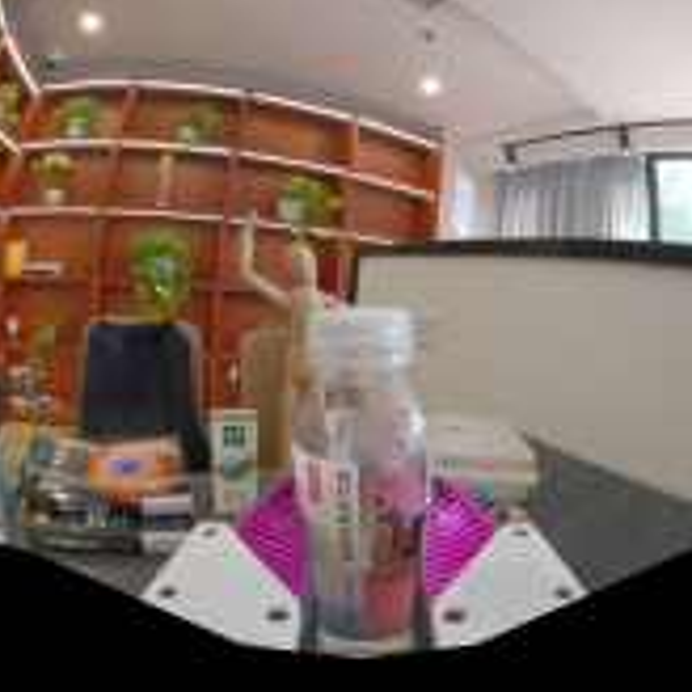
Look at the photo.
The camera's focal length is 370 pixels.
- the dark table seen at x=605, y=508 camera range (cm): 40.8
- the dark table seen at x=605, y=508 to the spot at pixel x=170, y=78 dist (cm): 285.0
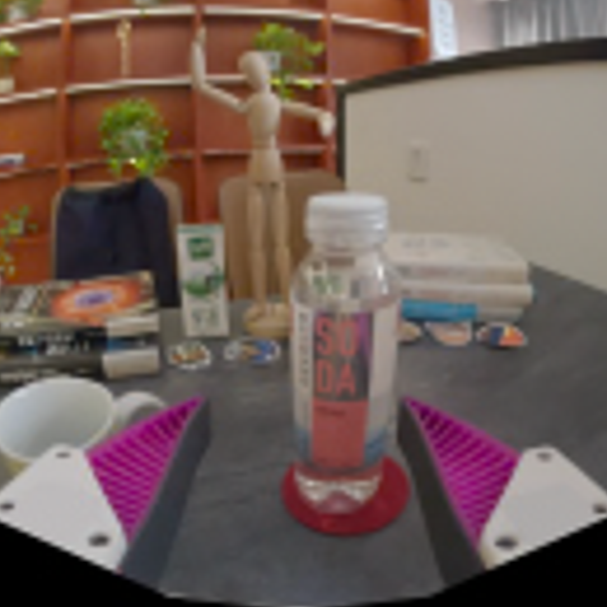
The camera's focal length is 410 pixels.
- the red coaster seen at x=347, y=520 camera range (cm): 22.7
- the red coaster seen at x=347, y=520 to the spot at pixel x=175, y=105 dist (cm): 238.6
